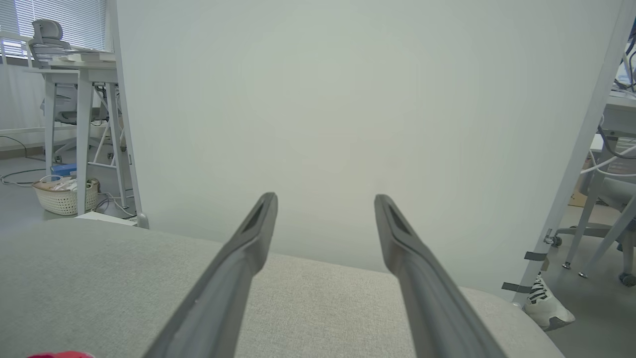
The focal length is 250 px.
How far is the spot at (118, 13) from where the picture was taken in cm? -> It's 67.4 cm away.
How far is the spot at (574, 336) from where the picture was taken in cm? -> It's 79.7 cm away.
How far is the spot at (158, 238) from where the picture was taken in cm? -> It's 52.8 cm away.
How far is the spot at (325, 32) from where the picture was taken in cm? -> It's 54.1 cm away.
How far is the spot at (99, 222) from where the picture was taken in cm? -> It's 58.5 cm away.
